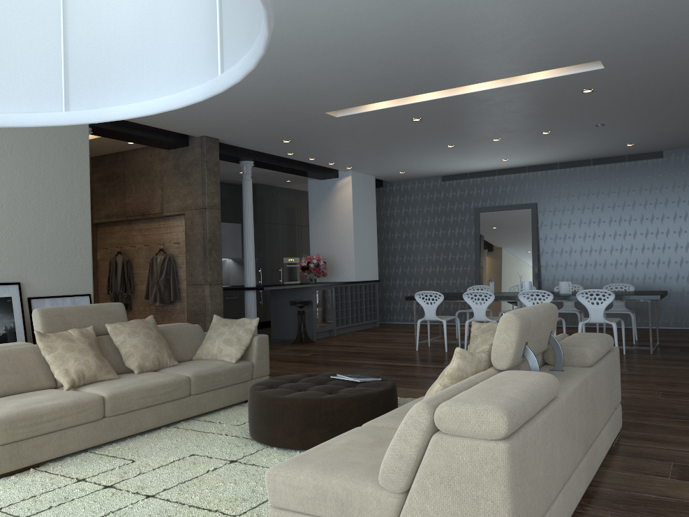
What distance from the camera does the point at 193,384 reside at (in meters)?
4.84

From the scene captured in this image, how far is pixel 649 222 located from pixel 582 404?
8722 millimetres

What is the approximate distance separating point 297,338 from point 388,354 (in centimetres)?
203

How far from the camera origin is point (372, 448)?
2644 mm

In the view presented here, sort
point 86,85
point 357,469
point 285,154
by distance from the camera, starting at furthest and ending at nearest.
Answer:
point 285,154, point 357,469, point 86,85

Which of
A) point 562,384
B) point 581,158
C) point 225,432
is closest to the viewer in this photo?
point 562,384

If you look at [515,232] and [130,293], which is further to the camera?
[515,232]

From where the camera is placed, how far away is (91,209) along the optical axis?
9.40m

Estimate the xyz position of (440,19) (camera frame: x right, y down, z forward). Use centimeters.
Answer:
(72, -178, 462)

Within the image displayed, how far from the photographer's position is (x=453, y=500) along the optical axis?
2.07 meters

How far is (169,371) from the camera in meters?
5.00

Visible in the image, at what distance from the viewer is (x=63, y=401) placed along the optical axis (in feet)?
12.9

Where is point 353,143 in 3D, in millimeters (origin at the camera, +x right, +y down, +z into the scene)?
(132, -1679, 9048)

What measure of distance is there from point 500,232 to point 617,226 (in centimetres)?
206

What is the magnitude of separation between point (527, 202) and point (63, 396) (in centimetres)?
948

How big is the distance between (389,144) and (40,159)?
4.84m

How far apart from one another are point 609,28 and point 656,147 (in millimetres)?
6035

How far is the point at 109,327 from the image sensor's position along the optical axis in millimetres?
4900

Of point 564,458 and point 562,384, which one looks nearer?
point 564,458

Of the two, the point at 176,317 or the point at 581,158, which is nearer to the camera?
the point at 176,317

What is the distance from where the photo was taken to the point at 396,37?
4.94 metres

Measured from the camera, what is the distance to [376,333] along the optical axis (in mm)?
11092

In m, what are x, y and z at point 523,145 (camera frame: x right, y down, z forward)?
(2.78, -1.75, 9.64)
